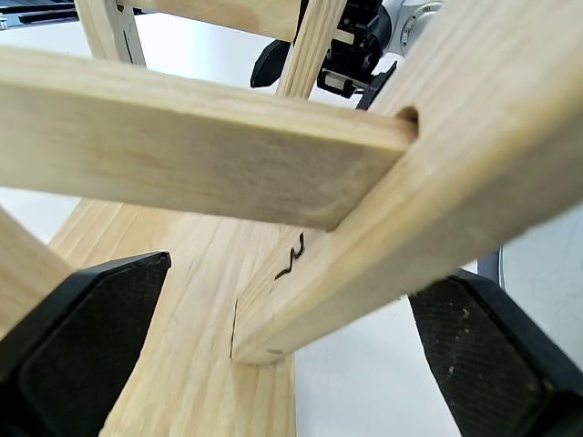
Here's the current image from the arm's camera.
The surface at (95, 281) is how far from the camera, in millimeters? 63 millimeters.
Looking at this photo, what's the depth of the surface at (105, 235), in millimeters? 182 millimeters.
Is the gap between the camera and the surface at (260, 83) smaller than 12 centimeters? Nope.
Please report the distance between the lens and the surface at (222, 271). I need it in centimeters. 17.8 centimeters.
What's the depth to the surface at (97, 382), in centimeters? 6.3 centimeters.
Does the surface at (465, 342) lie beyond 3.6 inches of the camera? Nope.
